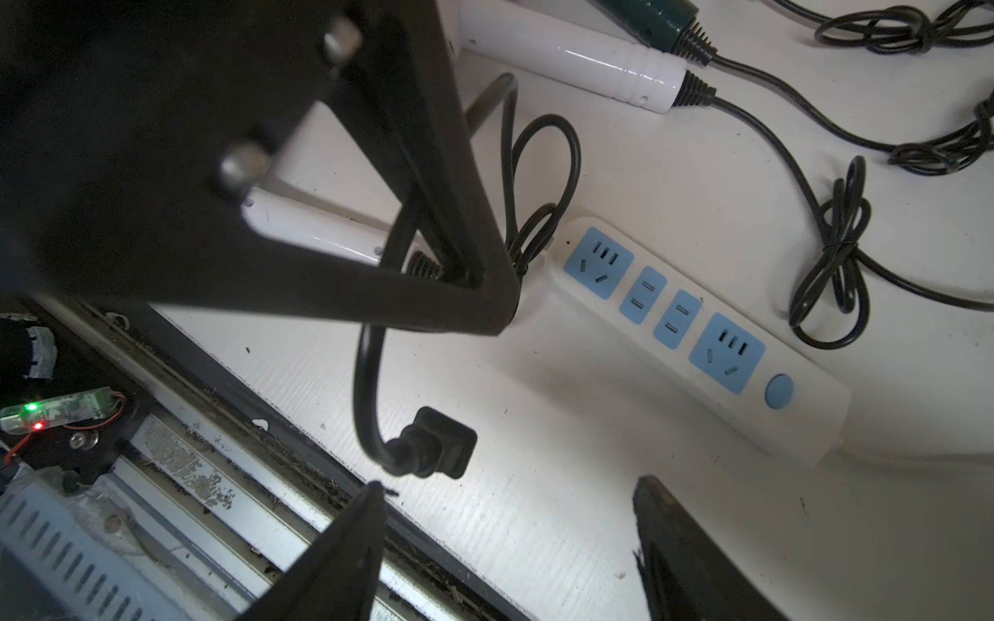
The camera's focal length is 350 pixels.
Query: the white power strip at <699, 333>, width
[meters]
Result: About 0.05 meters.
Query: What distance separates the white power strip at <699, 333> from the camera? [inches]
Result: About 8 inches.
